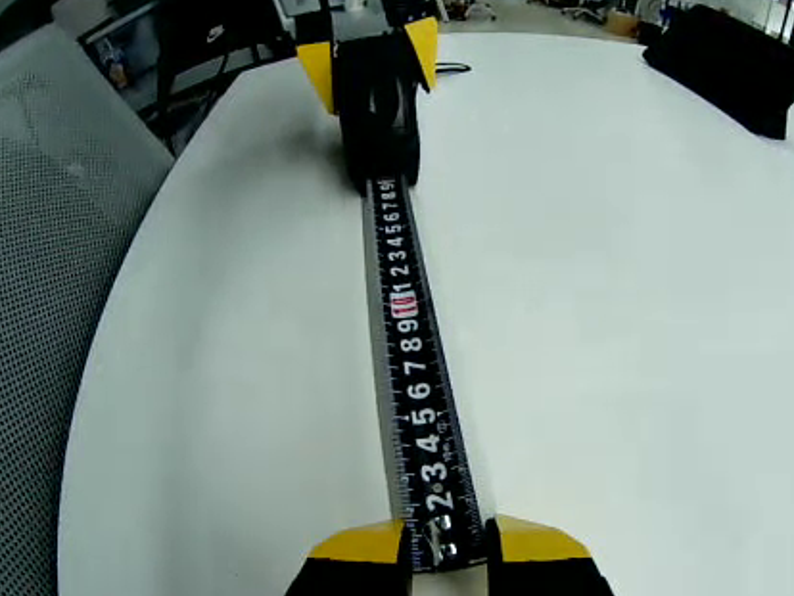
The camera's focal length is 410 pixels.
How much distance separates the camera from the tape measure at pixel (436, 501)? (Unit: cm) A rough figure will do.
I'd say 12 cm.
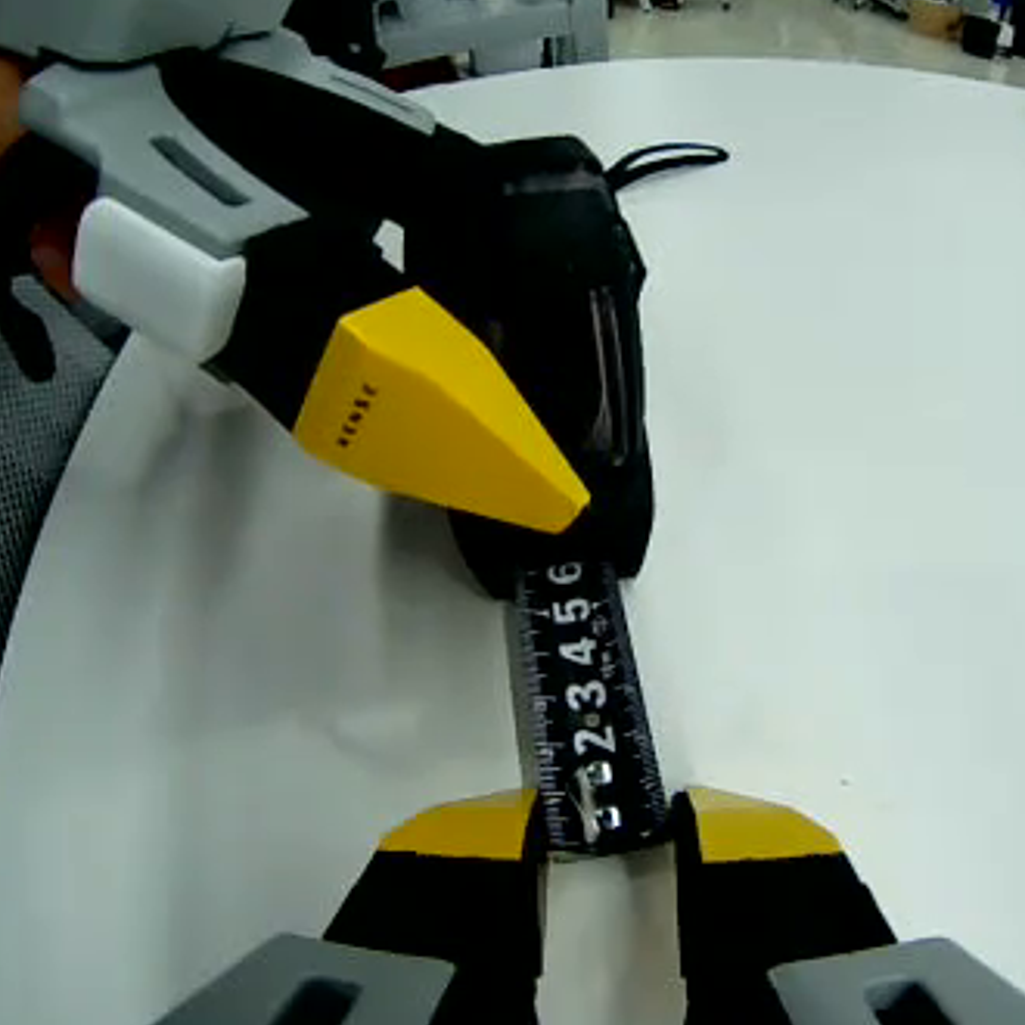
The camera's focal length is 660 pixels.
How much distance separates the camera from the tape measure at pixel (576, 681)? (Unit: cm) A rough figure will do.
I'd say 12 cm.
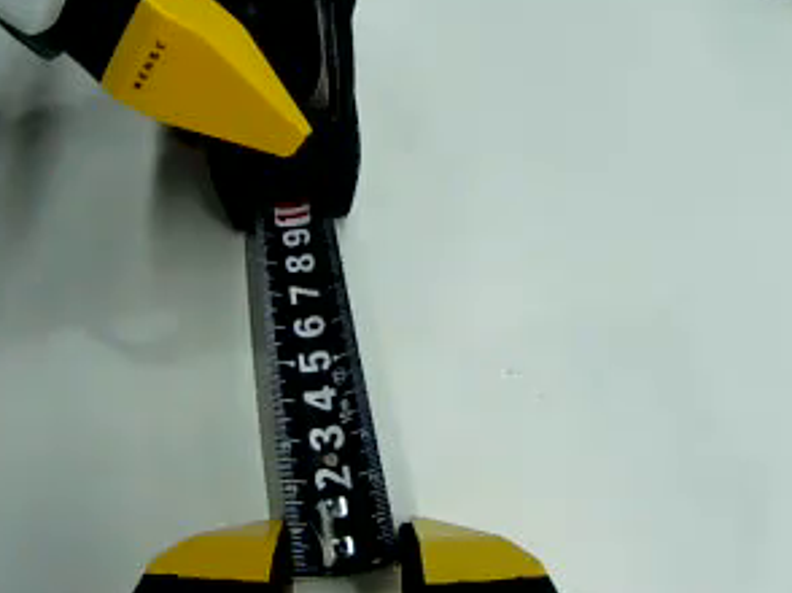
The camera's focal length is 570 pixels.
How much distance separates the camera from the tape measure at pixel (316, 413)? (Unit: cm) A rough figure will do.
I'd say 12 cm.
